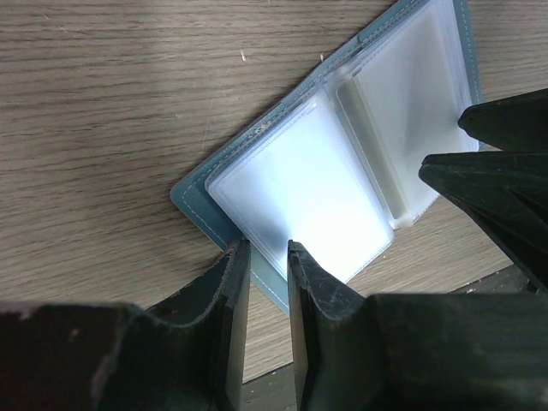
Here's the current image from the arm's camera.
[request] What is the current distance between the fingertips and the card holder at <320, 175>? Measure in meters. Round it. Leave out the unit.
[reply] 0.04
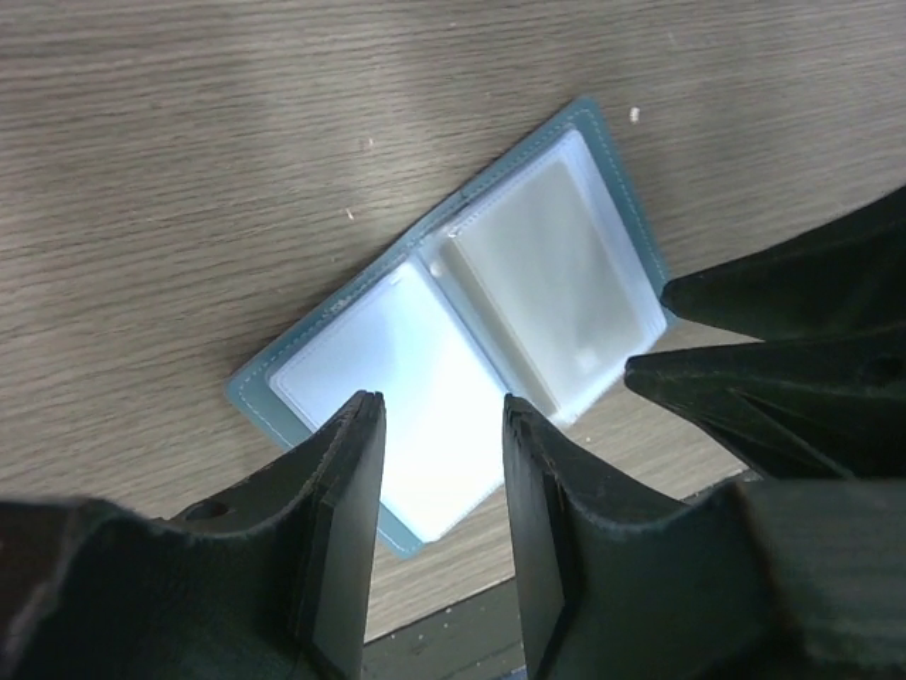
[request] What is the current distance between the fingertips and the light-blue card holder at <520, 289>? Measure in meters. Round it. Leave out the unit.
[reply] 0.07
